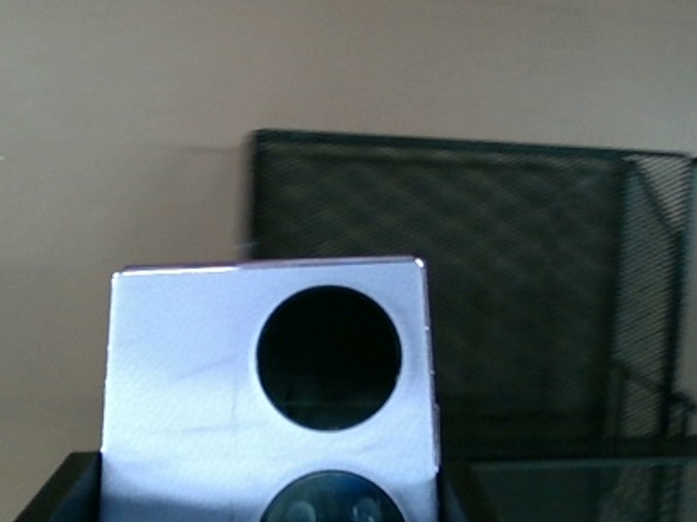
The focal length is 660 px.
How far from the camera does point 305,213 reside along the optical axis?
400 mm

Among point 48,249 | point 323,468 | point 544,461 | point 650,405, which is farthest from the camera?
point 650,405

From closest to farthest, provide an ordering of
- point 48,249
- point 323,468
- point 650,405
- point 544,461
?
point 323,468, point 544,461, point 48,249, point 650,405

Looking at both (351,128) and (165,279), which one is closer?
(165,279)

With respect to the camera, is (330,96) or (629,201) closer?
(330,96)

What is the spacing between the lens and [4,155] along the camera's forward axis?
1.209 ft

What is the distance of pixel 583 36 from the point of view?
1.371 feet

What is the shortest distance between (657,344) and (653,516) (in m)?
0.10

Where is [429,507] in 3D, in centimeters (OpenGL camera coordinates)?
(1.7, -5.3, -14.3)

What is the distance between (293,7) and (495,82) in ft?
0.44

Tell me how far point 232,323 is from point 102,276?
0.871 feet

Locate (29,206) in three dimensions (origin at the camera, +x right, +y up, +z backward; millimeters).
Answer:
(-186, 32, -374)

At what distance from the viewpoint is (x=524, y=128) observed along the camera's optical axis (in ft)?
1.38

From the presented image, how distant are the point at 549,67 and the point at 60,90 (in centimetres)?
29.8

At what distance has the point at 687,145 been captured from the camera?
439 mm

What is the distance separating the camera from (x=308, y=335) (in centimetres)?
15.0

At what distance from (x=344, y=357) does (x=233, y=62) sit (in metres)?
0.28

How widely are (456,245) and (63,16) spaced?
27.1 centimetres

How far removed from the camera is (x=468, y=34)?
0.41m

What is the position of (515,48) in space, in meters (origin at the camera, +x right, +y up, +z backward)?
(0.104, 0.133, -0.412)

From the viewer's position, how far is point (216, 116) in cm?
38.6

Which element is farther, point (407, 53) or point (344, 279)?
point (407, 53)

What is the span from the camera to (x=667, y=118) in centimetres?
43.4
